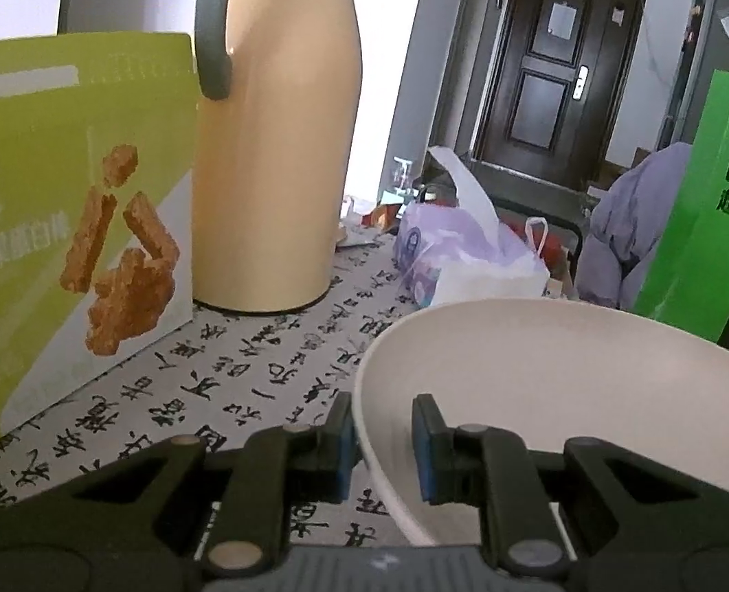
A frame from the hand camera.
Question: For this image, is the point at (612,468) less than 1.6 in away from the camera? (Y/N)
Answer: N

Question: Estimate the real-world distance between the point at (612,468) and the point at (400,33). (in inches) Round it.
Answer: 109 in

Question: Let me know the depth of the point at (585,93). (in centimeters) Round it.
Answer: 418 cm

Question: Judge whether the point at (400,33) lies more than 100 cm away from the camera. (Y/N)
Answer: Y

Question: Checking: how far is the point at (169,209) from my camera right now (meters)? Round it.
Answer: 0.31 m

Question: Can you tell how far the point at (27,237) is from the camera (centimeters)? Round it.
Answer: 22 cm

